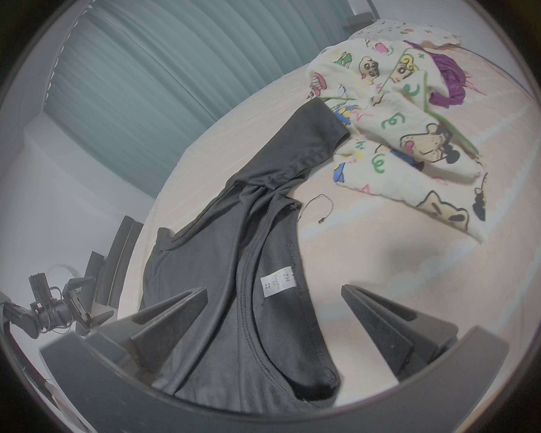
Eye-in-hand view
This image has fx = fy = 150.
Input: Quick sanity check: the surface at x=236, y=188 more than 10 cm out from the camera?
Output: Yep
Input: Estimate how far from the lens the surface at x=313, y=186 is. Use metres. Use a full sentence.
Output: Seen from the camera, the surface at x=313, y=186 lies at a depth of 0.164 m.
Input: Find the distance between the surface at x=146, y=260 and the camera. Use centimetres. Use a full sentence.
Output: The surface at x=146, y=260 is at a depth of 38.7 cm.
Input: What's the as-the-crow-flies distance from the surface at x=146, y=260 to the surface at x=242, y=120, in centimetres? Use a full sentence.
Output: The 3D distance between the surface at x=146, y=260 and the surface at x=242, y=120 comes to 63.0 cm.
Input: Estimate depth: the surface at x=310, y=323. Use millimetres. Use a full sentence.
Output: In camera coordinates, the surface at x=310, y=323 has a depth of 93 mm.
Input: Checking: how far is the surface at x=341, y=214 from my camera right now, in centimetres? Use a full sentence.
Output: From the lens, the surface at x=341, y=214 is about 13.0 cm away.
